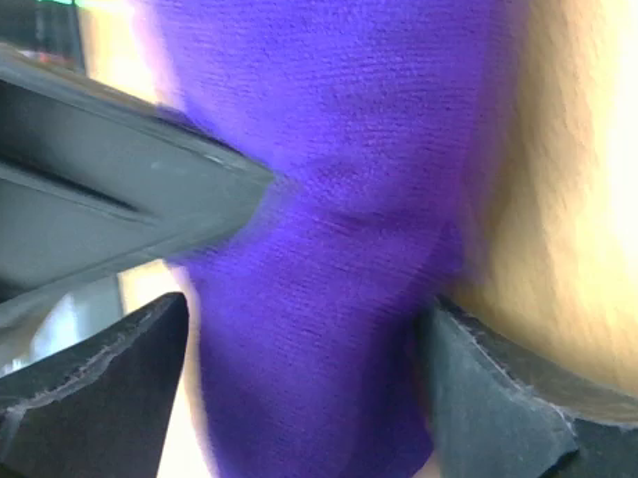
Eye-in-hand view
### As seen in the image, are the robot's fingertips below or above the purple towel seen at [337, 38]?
Below

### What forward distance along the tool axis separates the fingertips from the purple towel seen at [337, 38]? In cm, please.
Approx. 0.6 cm

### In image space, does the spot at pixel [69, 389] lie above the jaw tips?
No

